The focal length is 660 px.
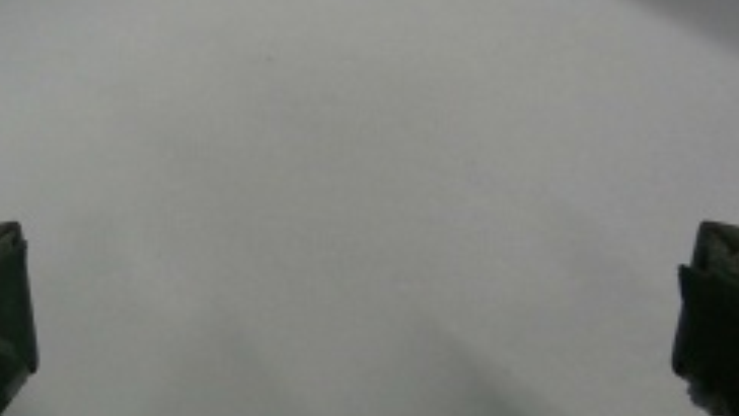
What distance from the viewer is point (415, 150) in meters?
0.155

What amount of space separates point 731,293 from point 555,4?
0.412ft

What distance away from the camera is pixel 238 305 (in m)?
0.129

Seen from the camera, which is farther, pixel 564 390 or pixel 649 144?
pixel 649 144

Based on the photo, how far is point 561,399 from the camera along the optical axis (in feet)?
0.424

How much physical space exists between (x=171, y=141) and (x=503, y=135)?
0.078 meters

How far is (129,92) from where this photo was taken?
0.152m

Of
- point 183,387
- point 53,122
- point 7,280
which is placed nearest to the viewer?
point 7,280

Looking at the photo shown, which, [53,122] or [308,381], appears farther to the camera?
[53,122]

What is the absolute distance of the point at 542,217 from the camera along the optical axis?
15.1 centimetres

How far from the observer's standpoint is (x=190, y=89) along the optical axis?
0.510ft

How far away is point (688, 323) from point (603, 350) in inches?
1.90

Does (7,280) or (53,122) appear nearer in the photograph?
(7,280)

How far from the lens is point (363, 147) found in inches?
6.06

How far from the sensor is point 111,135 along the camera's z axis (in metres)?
0.145

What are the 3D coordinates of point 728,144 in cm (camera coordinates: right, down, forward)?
(8.6, -1.5, 17.0)

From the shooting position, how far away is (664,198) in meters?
0.158

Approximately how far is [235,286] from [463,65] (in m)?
0.084

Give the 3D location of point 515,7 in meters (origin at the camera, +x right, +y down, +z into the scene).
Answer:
(0.039, -0.055, 0.187)

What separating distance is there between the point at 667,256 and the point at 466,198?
1.74 inches

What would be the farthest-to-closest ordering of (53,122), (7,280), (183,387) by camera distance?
(53,122) → (183,387) → (7,280)

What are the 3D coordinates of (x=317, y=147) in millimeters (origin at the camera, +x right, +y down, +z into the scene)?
(-12, -14, 152)

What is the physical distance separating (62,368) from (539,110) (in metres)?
0.123
